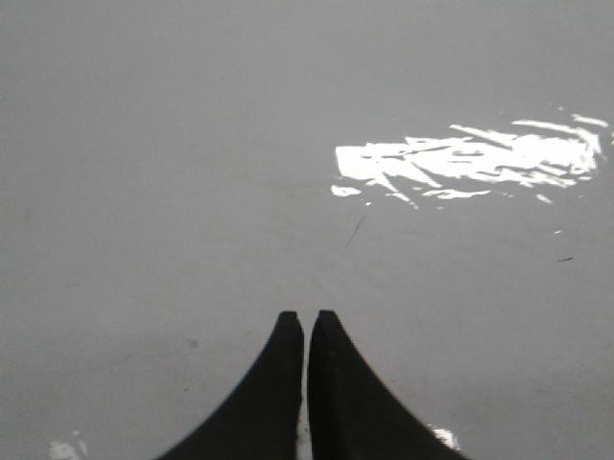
For my depth test, please say which of the point at (477, 160) and the point at (350, 333) is the farther object. The point at (477, 160).
For my depth test, please say which of the point at (532, 319) and the point at (457, 154) is the farther object. The point at (457, 154).
For my depth test, please say which of the point at (368, 63) and the point at (98, 302) is the farther object. The point at (368, 63).
Please compute the straight-line distance between the point at (477, 160) and the point at (368, 63). 2.9 inches.
